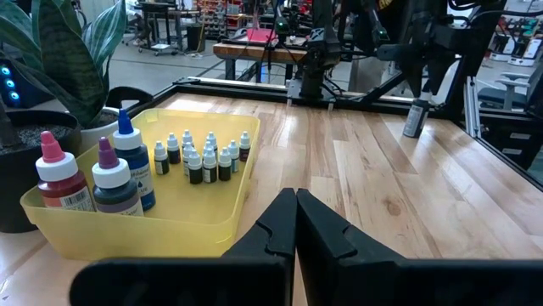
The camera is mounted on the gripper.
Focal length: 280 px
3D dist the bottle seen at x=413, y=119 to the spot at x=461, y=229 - 29.3 centimeters
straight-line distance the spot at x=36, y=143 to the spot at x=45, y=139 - 10.8 centimeters
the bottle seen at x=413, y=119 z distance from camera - 56.9 centimeters
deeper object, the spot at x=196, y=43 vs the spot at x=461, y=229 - the spot at x=196, y=43
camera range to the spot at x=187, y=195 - 35.7 centimeters
